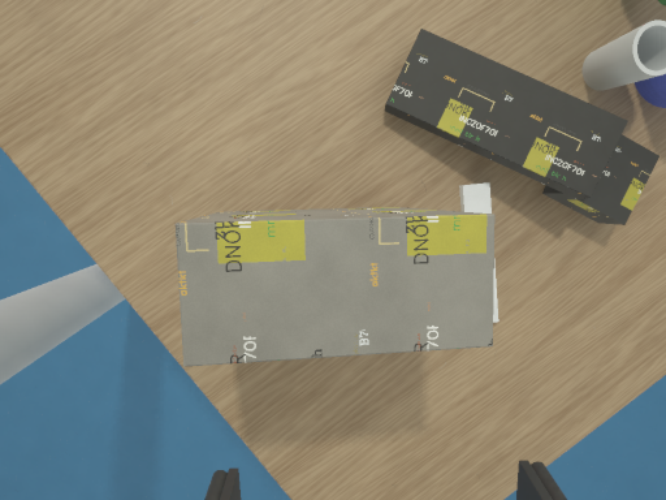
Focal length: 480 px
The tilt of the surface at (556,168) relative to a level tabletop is 12°.
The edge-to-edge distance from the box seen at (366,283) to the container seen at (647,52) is 0.215 m.
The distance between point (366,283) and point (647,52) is 0.365 m.
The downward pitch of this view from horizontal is 80°.
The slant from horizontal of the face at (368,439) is 0°.
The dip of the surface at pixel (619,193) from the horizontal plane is 0°.
